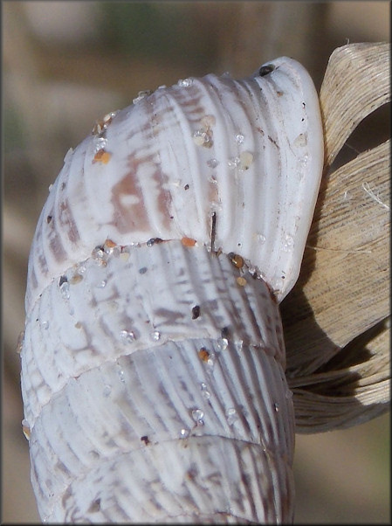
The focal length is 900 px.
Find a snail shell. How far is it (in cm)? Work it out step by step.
Position in the image: (171, 306)
Edge pixels: (126, 519), (223, 75)
Apparent span = sqrt((223 - 126)^2 + (519 - 75)^2) = 454 px
Real span: about 1.5 cm
Distance from the camera = focal length * real span / apparent span = 900 * 1.5 / 454 = 3.0 cm
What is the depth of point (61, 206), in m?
0.03
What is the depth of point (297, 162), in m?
0.03
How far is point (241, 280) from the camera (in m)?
0.03
